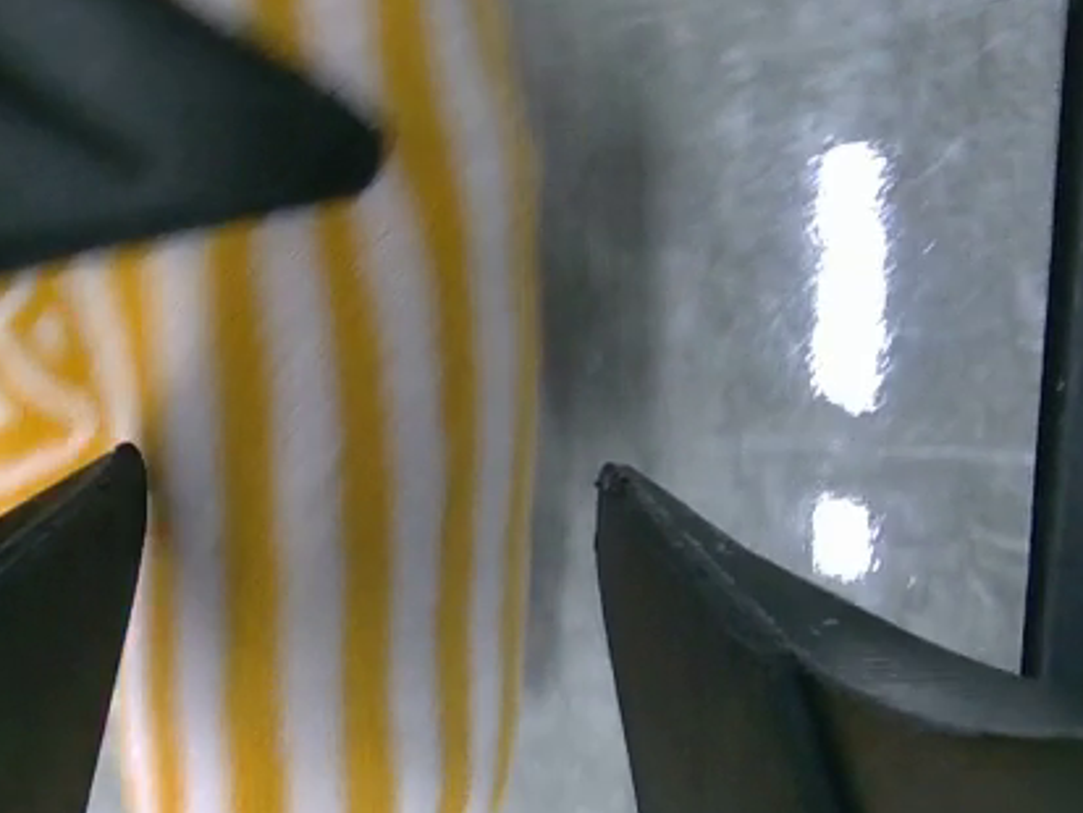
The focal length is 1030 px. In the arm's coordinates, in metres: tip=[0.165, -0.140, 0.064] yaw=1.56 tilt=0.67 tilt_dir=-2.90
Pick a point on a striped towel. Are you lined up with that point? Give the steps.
Striped towel: at (318, 378)
Going straight down, the gripper lands at: (401, 440)
Gap right in the image ≈ -0.013 m
Gap up in the image ≈ 0.011 m
Image right, in the arm's axes = (cos(yaw), sin(yaw)) = (cos(1.56), sin(1.56)) = (0.011, 1.000)
Image up, in the arm's axes = (-sin(yaw), cos(yaw)) = (-1.000, 0.011)
Move = gap right · image right + gap up · image up = -0.013 · (0.011, 1.000) + 0.011 · (-1.000, 0.011) = (-0.011, -0.013) m
Goal = tip + move = (0.165, -0.140) + (-0.011, -0.013) = (0.154, -0.153) m
Distance to move = √((-0.011)² + (-0.013)²) = 0.017 m
Lined up (within 0.02 m)? 0.017 < 0.02, so yes
